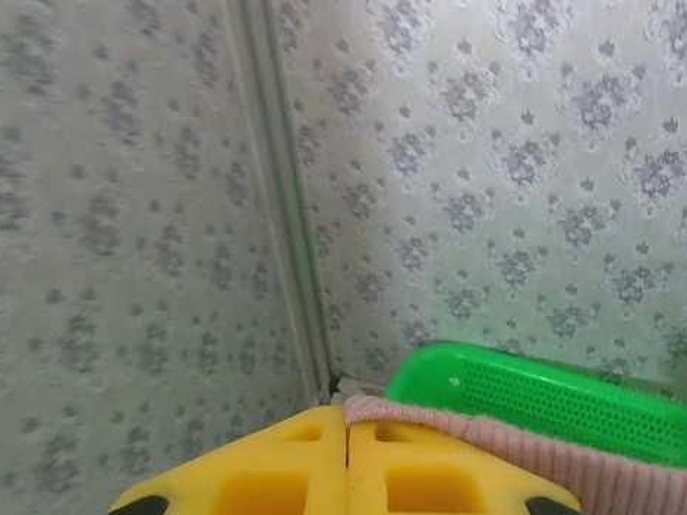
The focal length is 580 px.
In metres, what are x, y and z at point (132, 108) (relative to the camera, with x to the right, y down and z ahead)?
(-0.160, -0.113, 0.427)

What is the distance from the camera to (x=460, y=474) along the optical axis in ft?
0.233

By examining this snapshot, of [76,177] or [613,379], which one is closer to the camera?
[76,177]

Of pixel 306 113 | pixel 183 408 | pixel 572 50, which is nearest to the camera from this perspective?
pixel 572 50

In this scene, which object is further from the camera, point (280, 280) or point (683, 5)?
point (280, 280)

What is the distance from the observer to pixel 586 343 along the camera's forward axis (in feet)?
2.130

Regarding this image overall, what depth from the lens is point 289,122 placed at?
60.2 cm

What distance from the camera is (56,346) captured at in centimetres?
39.7

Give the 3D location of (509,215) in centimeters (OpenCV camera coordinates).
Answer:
(16.8, -4.3, 58.6)

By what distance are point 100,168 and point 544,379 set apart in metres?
0.516

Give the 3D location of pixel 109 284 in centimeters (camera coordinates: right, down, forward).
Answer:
(-17.8, 2.0, 43.6)

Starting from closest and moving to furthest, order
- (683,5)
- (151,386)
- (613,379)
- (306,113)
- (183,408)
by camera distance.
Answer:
(683,5)
(151,386)
(183,408)
(306,113)
(613,379)

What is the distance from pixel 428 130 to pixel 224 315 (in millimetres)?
278

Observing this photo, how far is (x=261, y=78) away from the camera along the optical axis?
1.835 ft

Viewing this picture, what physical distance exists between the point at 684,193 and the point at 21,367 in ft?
1.790

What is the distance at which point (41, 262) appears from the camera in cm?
37.5

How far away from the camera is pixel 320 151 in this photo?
0.621m

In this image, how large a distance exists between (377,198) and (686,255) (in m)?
0.307

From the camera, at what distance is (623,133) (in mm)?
495

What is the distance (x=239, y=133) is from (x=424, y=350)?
13.81 inches

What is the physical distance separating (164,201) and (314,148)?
197mm

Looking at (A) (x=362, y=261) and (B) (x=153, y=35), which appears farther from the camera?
(A) (x=362, y=261)

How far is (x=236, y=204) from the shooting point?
1.911 ft
